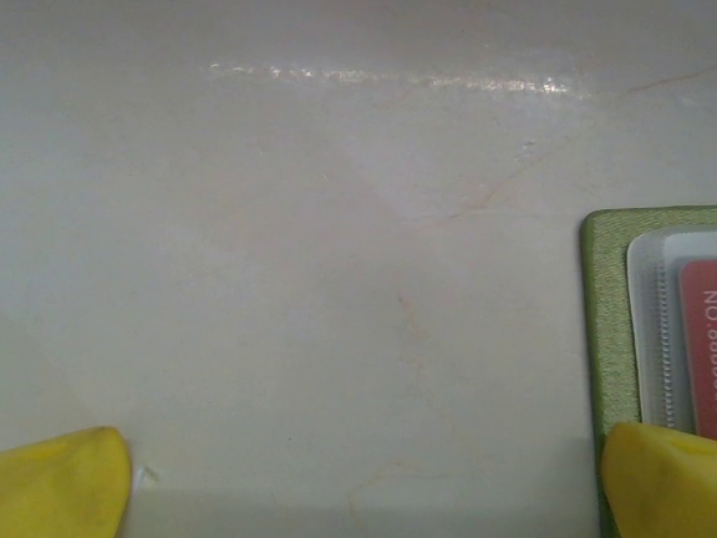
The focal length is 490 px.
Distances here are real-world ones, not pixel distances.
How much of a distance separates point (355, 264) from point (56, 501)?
64mm

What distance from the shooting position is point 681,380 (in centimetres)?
8.9

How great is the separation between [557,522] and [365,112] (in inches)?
3.58

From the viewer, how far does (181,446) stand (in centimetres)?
9.5

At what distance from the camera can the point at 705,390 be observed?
0.088 meters

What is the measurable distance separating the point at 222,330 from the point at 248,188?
0.029 m

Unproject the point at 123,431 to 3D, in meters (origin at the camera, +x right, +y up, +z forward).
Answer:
(-0.046, -0.032, 0.096)

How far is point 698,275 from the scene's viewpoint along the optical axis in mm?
91

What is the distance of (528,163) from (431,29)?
3.6 centimetres

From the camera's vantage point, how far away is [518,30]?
4.16 inches

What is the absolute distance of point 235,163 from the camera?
0.101 meters

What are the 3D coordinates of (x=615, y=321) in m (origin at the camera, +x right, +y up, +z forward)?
(0.051, -0.010, 0.096)

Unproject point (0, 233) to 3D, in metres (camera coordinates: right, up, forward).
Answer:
(-0.073, 0.007, 0.099)

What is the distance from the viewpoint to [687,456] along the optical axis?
0.074 meters

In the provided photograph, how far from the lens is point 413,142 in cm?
10.2

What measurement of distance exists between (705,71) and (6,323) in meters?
0.156

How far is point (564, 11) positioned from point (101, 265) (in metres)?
0.112

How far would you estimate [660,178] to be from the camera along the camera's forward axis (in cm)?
10.3
